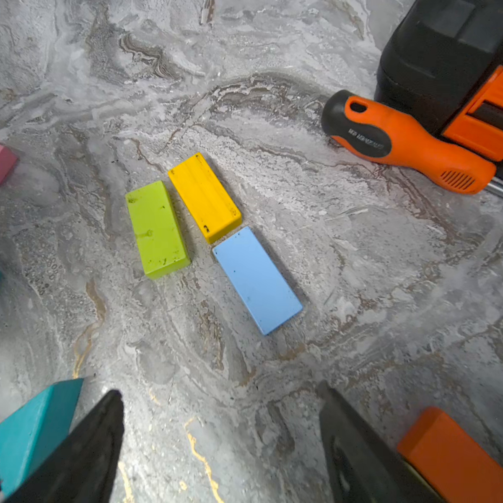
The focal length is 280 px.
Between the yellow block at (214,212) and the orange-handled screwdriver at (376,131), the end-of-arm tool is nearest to the yellow block.
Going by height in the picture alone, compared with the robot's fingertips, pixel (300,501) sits lower.
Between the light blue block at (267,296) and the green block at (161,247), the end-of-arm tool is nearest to the light blue block.
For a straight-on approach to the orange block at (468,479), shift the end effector 116 millimeters right and 64 millimeters down.
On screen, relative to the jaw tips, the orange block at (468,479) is lower.
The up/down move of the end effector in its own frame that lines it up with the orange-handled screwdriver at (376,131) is 68 millimeters up.
